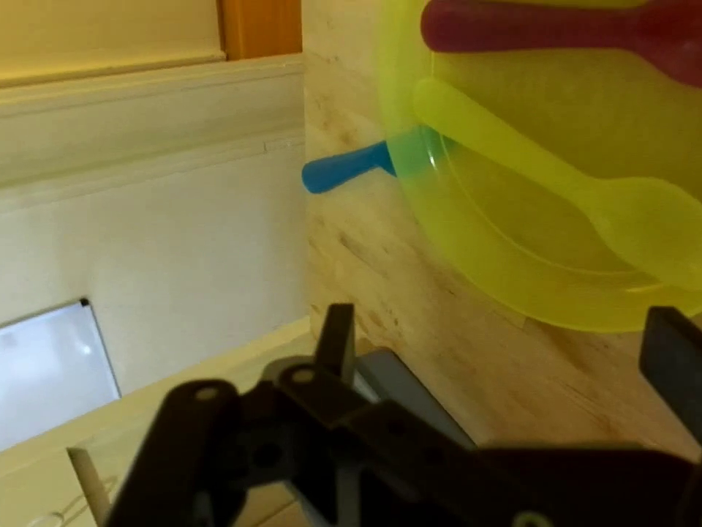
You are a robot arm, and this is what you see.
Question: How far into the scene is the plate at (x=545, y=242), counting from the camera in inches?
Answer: 9.3

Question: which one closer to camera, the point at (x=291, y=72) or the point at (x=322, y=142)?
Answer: point at (x=322, y=142)

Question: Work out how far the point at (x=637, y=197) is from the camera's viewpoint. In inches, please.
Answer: 7.5

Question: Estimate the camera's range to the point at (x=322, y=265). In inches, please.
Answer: 17.0

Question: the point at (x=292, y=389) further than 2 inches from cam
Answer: yes

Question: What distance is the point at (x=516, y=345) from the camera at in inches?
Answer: 11.0

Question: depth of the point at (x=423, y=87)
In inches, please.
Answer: 10.2

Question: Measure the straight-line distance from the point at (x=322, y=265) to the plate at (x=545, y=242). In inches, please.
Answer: 8.8

